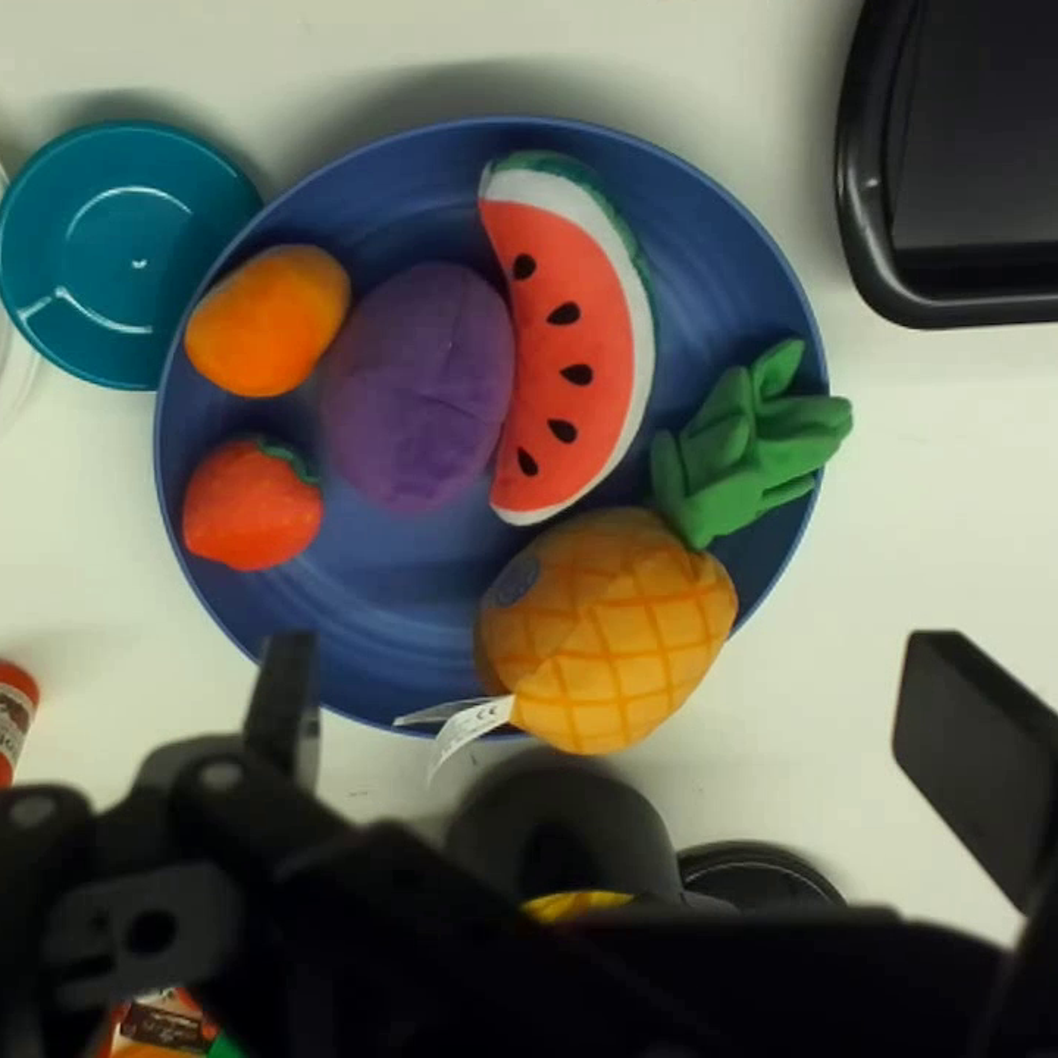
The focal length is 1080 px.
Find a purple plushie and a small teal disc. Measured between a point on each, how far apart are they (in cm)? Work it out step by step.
Purple plushie: at (415, 388), depth ≈ 35.4 cm
Small teal disc: at (110, 257), depth ≈ 39.0 cm
Gap across the image ≈ 12.1 cm
Depth gap = 39.0 - 35.4 = 3.6 cm
Distance = √(gap across the image² + depth gap²) = √(12.1² + 3.6²) = 12.6 cm
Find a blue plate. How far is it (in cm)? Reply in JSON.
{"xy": [391, 610], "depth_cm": 46.7}
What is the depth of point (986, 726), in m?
0.135
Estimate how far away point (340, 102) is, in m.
0.379
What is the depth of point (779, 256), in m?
0.371
